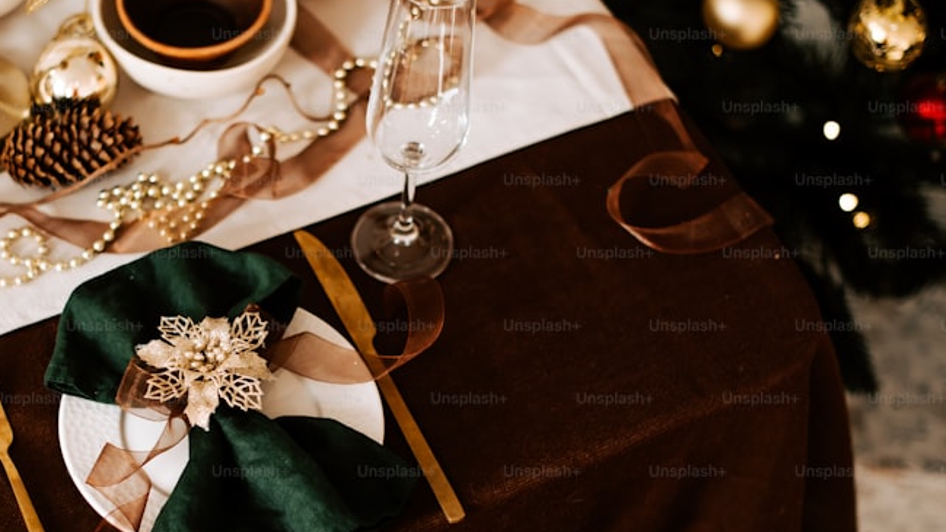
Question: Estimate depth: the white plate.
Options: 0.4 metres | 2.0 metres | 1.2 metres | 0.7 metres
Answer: 1.2 metres

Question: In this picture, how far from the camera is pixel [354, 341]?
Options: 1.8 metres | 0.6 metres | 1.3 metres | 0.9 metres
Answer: 1.3 metres

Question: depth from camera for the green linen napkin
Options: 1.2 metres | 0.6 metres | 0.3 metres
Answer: 1.2 metres

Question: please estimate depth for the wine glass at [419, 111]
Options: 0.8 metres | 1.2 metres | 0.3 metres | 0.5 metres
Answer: 1.2 metres

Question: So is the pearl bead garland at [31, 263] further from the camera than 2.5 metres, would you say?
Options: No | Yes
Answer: No

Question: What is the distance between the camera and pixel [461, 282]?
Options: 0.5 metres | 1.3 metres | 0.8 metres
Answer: 1.3 metres

